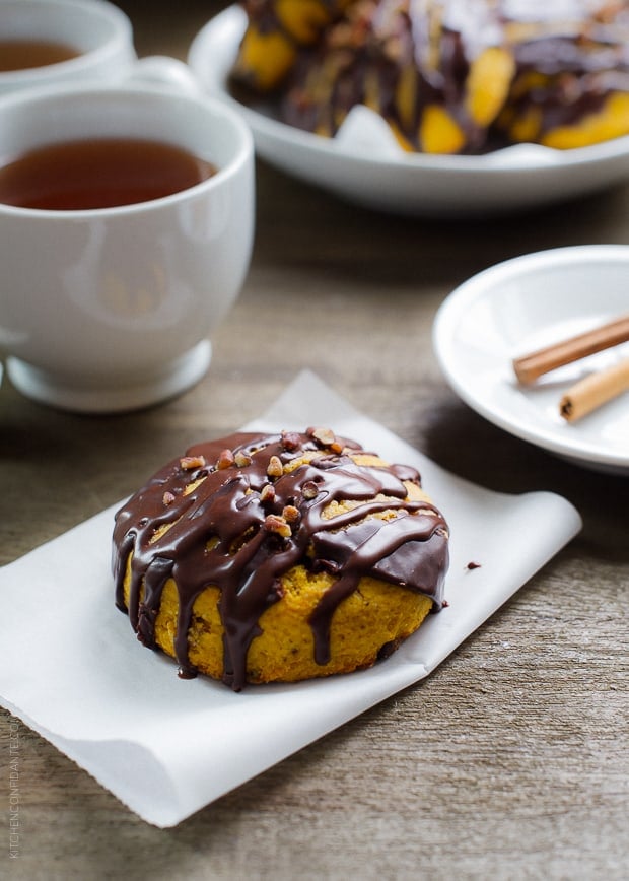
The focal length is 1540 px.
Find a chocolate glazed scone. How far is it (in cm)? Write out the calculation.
Location: (278, 556)
Opposite edges: (114, 568), (445, 547)
Size in the image = sqrt((445 - 114)^2 + (568 - 547)^2) = 332 px
True size: about 8.3 cm
Depth = focal length * true size / size in the image = 1540 * 8.3 / 332 = 38.5 cm
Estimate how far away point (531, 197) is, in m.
0.555
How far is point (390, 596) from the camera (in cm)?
38.3
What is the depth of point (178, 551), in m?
0.382
